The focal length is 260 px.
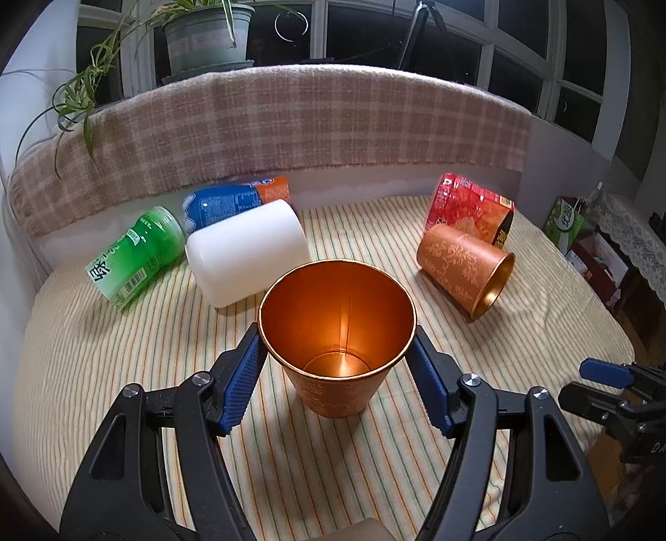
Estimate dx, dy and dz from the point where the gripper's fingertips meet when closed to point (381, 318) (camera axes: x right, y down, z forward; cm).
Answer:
(2.7, -0.4, 1.0)

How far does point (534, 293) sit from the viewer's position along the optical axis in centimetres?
24.2

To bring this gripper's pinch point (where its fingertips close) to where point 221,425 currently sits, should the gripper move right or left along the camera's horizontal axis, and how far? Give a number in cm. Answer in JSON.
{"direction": "left", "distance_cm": 3.3}

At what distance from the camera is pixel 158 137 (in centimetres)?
22.0

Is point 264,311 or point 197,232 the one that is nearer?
point 264,311

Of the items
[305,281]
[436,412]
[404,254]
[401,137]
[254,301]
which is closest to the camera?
[436,412]

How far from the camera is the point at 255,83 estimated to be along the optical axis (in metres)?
0.221

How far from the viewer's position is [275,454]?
0.441ft

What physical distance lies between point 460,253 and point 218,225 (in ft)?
0.697

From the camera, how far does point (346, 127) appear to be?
0.287 m

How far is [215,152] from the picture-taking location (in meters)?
0.260

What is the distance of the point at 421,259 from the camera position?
0.249 meters

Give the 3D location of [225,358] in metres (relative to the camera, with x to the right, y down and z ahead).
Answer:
(-0.041, 0.036, 0.086)

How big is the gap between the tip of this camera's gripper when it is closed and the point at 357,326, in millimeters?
32

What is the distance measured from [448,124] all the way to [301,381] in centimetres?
38.1

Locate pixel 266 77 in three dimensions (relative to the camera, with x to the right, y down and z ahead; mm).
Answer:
(-73, -205, 220)

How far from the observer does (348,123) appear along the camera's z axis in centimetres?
28.4

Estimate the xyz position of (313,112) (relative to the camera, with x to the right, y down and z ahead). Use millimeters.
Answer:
(-23, -178, 263)

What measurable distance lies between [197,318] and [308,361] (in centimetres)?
12.1

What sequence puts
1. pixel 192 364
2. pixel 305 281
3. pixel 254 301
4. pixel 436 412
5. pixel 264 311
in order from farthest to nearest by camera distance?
pixel 254 301
pixel 192 364
pixel 305 281
pixel 264 311
pixel 436 412

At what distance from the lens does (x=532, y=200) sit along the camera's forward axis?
1.638 feet

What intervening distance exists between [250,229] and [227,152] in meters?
0.138

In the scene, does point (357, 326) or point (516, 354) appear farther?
point (516, 354)

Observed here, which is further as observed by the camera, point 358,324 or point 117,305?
point 117,305

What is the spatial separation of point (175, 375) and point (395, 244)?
0.890 ft

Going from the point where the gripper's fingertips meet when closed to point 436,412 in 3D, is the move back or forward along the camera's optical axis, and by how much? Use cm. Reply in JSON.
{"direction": "back", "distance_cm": 6.0}

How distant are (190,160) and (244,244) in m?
0.161
